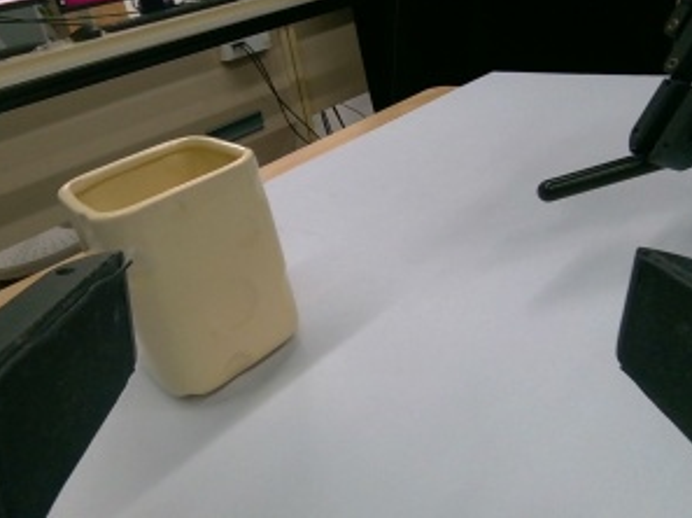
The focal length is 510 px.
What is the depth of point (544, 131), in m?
0.47
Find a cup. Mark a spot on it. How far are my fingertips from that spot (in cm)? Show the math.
Where the fingertips would meet: at (363, 271), depth: about 11.4 cm
Cup: at (173, 208), depth: about 21.2 cm
Forward = object depth - fingertip depth = 21.2 - 11.4 = 9.8 cm
Right of the fingertips: about -7.1 cm
Down from the fingertips: about -2.0 cm
Total distance = sqrt(forward^2 + right^2 + down^2) = sqrt(9.8^2 + (-7.1)^2 + (-2.0)^2) = 12.3 cm
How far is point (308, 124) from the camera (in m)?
1.85
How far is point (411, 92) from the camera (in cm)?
162.3
